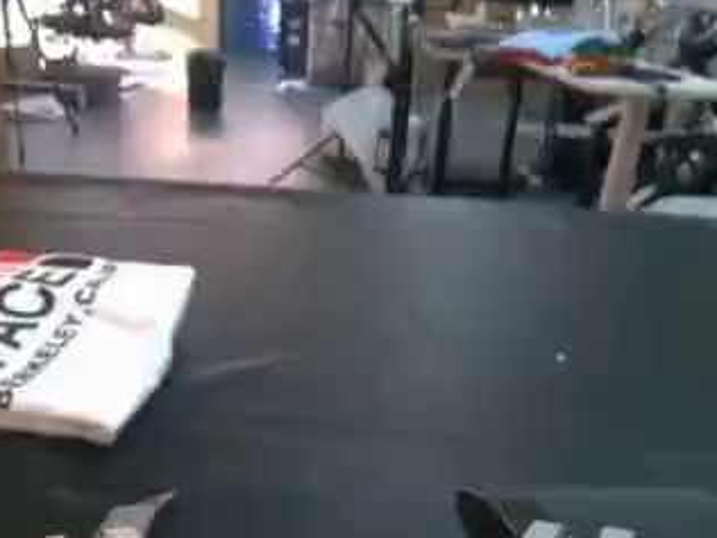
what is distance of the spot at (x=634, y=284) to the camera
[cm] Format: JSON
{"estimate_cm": 65.1}
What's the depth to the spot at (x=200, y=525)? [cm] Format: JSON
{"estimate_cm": 30.4}
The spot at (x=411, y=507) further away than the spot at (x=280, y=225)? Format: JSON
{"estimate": false}
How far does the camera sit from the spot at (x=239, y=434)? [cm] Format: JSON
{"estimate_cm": 37.1}
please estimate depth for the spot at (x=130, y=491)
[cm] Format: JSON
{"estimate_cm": 31.6}
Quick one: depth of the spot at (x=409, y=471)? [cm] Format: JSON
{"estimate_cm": 36.1}
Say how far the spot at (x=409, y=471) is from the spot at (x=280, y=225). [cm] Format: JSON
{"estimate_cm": 38.4}
